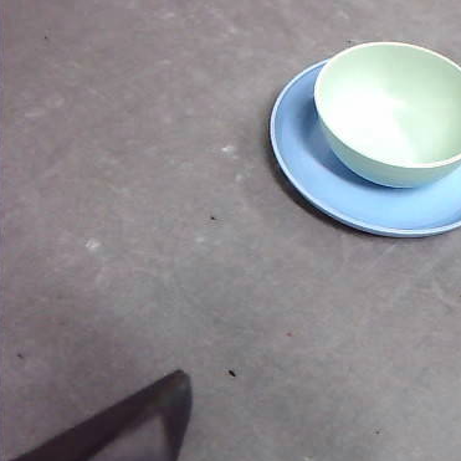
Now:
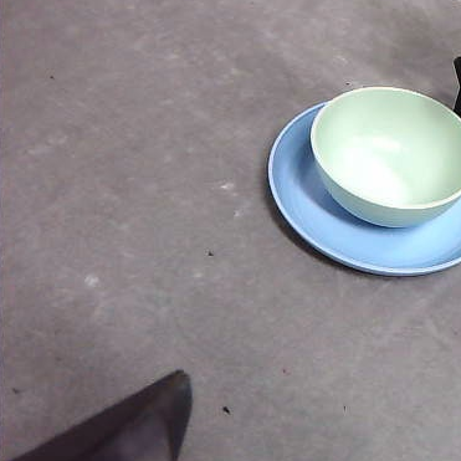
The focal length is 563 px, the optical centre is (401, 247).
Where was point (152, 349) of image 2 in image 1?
[156, 313]
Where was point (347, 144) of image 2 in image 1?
[350, 104]
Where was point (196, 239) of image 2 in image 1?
[198, 202]
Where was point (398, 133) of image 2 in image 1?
[402, 92]
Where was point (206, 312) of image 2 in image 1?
[210, 276]
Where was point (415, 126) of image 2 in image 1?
[420, 84]
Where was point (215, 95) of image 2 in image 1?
[213, 54]
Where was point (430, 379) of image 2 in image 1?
[437, 342]
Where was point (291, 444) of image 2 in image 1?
[298, 406]
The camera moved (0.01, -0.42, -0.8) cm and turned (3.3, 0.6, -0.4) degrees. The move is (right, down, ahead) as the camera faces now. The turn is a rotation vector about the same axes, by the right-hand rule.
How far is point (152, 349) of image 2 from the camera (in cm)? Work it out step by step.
Match in image 1: (156, 313)
Lens distortion: small
Without the rotation = (156, 313) rotated by (-3.3, -0.6, 0.4) degrees = (146, 345)
Disparity in x = 146 - 152 = -6 px, too small to triangulate
Estimated depth ≈ 37.1 cm
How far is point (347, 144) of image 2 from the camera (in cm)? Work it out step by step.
Match in image 1: (350, 104)
Lens distortion: small
Without the rotation = (350, 104) rotated by (-3.3, -0.6, 0.4) degrees = (346, 138)
Disparity in y = 138 - 144 = -6 px, too small to triangulate
Estimated depth ≈ 49.4 cm
